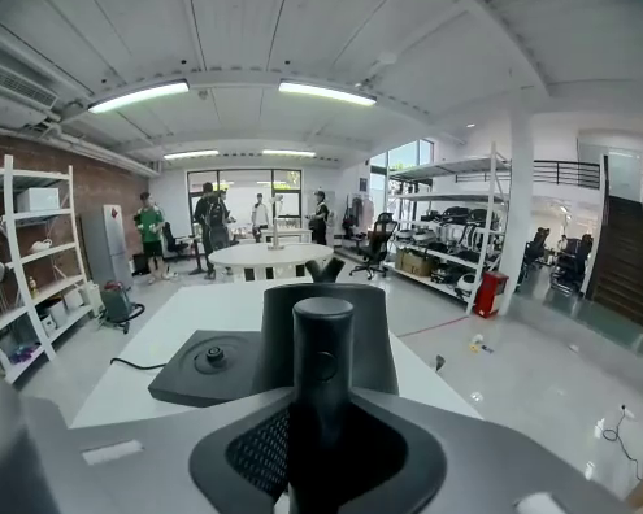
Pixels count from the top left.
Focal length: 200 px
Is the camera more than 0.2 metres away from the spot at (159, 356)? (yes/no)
Yes.

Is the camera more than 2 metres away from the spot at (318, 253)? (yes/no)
No.

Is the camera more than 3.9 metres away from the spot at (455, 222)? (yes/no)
No.

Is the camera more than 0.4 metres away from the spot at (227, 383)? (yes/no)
No.

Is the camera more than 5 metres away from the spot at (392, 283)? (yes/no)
No.

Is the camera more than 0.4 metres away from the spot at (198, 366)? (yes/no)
No.

